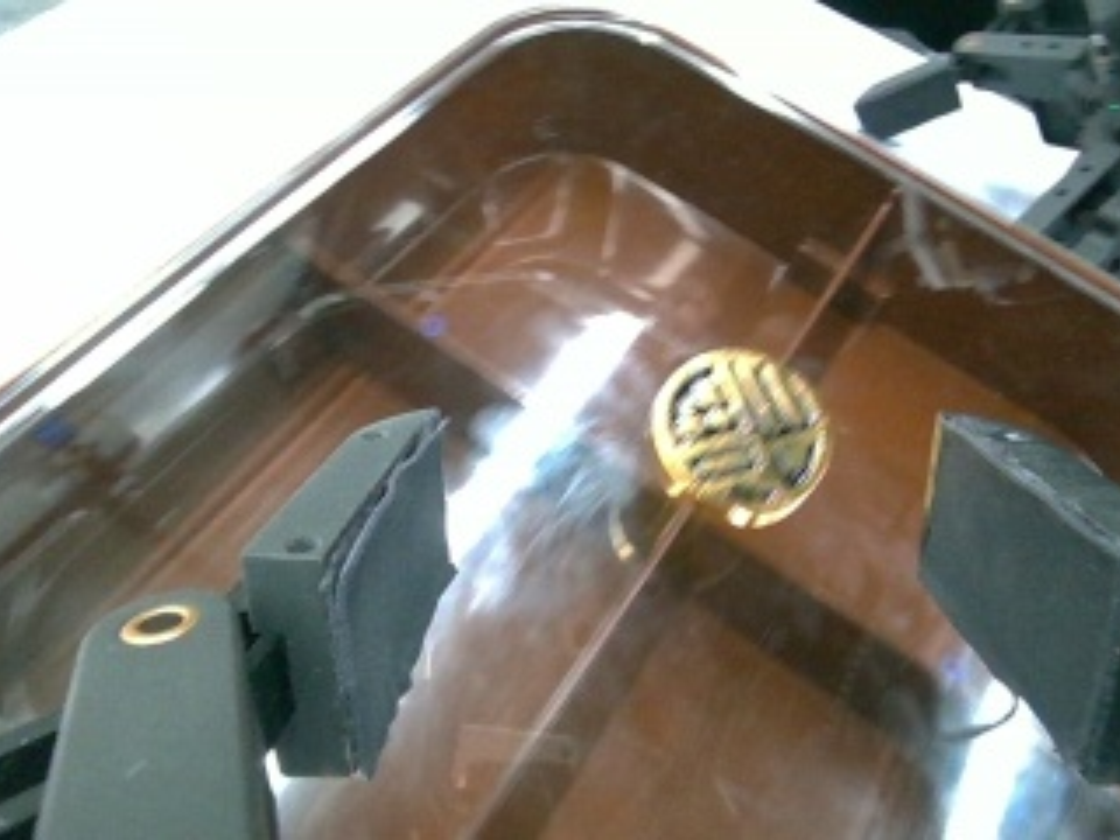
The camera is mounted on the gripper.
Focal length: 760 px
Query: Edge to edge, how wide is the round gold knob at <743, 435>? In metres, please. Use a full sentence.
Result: Width-wise, the round gold knob at <743, 435> comes in at 0.032m.
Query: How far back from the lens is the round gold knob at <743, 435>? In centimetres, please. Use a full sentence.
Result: The round gold knob at <743, 435> sits 13.8cm from the camera.
